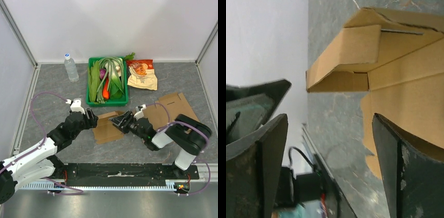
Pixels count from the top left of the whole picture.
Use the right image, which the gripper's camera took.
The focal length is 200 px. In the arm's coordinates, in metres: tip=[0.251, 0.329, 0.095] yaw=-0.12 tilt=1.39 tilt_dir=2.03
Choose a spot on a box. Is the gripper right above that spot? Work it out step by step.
Box: pixel (416, 77)
Where the gripper would land: (421, 116)
Offset right in the picture ≈ -0.003 m
Offset up in the picture ≈ 0.035 m
Picture right, in the arm's axes = (cos(yaw), sin(yaw)) = (cos(-0.12), sin(-0.12)) = (0.993, -0.120)
Picture up, in the arm's axes = (-sin(yaw), cos(yaw)) = (0.120, 0.993)
Move = offset right · picture right + offset up · picture up = -0.003 · (0.993, -0.120) + 0.035 · (0.120, 0.993) = (0.001, 0.035) m
Target = tip + move = (0.251, 0.329) + (0.001, 0.035) = (0.252, 0.364) m
Distance to move = √(0.001² + 0.035²) = 0.035 m
Lined up (within 0.02 m)? 0.035 ≥ 0.02, so no
